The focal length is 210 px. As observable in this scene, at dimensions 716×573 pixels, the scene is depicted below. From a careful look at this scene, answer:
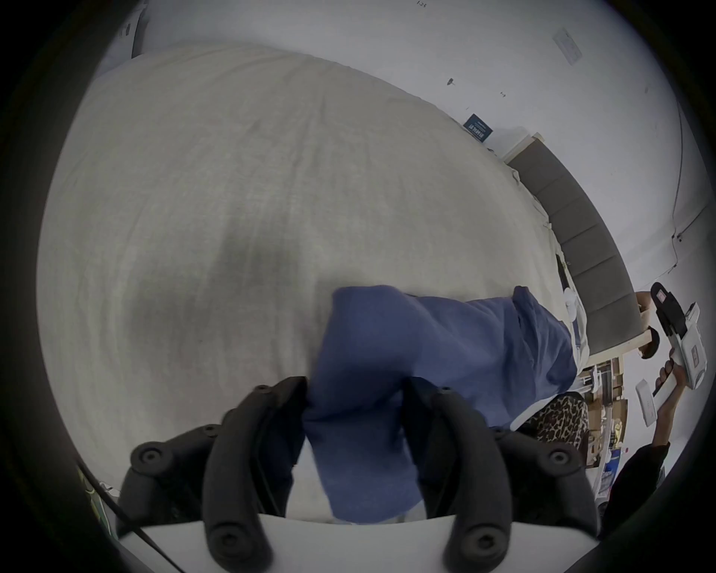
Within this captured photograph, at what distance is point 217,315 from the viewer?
0.101 m

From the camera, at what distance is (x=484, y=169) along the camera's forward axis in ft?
1.630

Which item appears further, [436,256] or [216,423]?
[436,256]

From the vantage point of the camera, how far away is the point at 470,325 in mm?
167

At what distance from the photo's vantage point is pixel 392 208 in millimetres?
202

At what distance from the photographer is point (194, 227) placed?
109 mm

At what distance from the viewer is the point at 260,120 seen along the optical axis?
6.71 inches

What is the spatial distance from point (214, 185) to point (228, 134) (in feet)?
0.260

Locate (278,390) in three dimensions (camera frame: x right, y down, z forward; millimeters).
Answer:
(-39, 50, 90)

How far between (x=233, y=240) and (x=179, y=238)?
0.039 metres

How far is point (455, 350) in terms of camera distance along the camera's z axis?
14.7cm

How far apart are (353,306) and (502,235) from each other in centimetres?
37.2

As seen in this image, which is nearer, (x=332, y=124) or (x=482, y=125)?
(x=332, y=124)

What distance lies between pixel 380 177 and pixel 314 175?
0.080 meters

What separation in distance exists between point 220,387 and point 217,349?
21mm

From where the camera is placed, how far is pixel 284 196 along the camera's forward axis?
0.150 m

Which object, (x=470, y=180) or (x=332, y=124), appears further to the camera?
(x=470, y=180)

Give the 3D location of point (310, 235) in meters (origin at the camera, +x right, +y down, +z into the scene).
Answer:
(-0.035, -0.037, 0.147)

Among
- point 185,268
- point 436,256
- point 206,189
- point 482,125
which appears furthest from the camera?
point 482,125

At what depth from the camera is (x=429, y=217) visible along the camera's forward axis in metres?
0.229

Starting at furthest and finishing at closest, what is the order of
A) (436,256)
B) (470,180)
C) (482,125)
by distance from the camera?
(482,125) → (470,180) → (436,256)

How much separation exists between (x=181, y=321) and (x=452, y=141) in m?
0.680

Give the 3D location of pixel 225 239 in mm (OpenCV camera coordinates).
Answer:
(-86, -31, 117)
